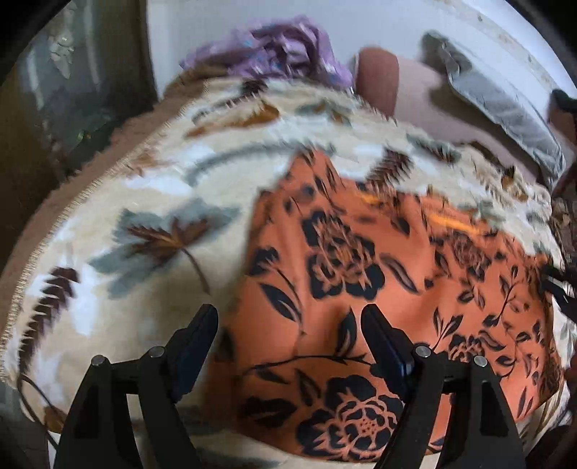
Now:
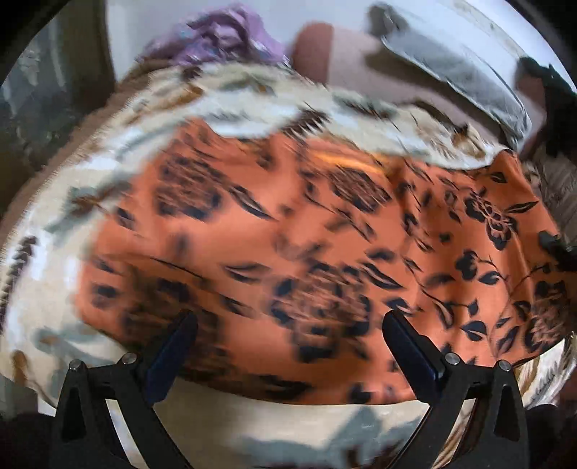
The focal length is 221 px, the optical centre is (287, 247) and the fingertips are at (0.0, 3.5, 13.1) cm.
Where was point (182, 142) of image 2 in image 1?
[316, 189]
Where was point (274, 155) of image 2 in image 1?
[409, 219]
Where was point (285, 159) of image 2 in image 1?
[421, 225]
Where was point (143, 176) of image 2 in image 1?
[286, 237]
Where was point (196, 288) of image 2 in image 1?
[373, 377]
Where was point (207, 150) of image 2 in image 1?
[337, 201]
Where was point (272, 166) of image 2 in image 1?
[409, 233]
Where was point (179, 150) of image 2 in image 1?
[318, 202]
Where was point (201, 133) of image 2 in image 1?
[329, 175]
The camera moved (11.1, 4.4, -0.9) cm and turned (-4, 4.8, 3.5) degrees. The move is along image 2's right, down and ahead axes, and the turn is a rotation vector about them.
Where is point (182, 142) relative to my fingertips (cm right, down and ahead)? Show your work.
Same point in image 1: (316, 189)
Lens distortion: too large to triangulate
Depth ~ 19.2 cm
Right of the camera ~ -10.9 cm
Down from the camera ~ -10.9 cm
Offset = (right, down, depth) - fingertips = (-10.9, -10.9, 19.2) - (0.0, 3.5, 13.1) = (-10.9, -14.4, 6.1) cm
Between the fingers? no
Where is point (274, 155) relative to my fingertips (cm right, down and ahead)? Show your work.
Same point in image 1: (409, 219)
Lens distortion: too large to triangulate
Depth ~ 19.7 cm
Right of the camera ~ -1.2 cm
Down from the camera ~ -8.7 cm
Offset = (right, down, depth) - fingertips = (-1.2, -8.7, 19.7) - (0.0, 3.5, 13.1) = (-1.2, -12.2, 6.6) cm
Between the fingers? no
